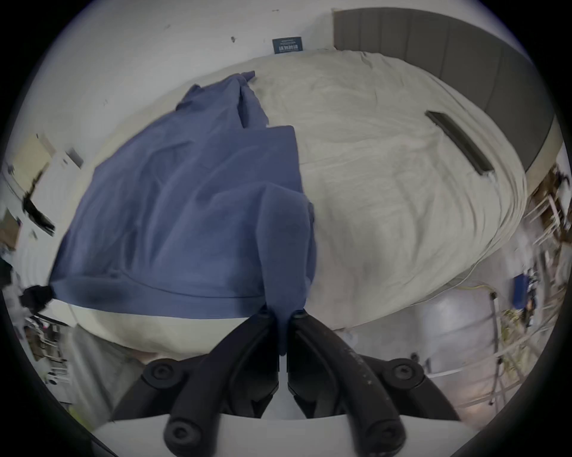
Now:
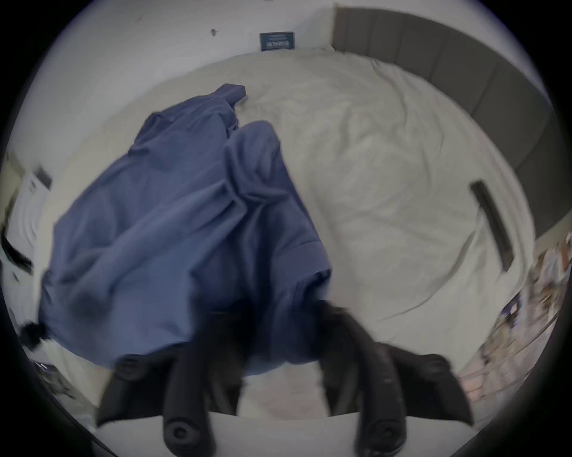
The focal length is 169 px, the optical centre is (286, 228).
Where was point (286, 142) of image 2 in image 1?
[273, 92]
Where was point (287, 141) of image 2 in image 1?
[274, 91]
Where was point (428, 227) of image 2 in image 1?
[365, 118]
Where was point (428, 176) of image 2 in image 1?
[375, 101]
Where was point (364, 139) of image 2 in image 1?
[325, 87]
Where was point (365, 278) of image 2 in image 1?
[305, 131]
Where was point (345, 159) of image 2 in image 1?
[307, 95]
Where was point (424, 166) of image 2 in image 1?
[373, 98]
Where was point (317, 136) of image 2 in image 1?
[293, 88]
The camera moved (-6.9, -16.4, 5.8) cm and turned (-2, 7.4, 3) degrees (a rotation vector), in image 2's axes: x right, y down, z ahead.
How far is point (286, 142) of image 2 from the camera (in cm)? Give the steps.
Match in image 1: (273, 92)
Lens distortion: too large to triangulate
Depth ≈ 17.4 cm
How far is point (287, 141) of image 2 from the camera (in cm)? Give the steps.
Match in image 1: (274, 91)
Lens distortion: too large to triangulate
Depth ≈ 17.5 cm
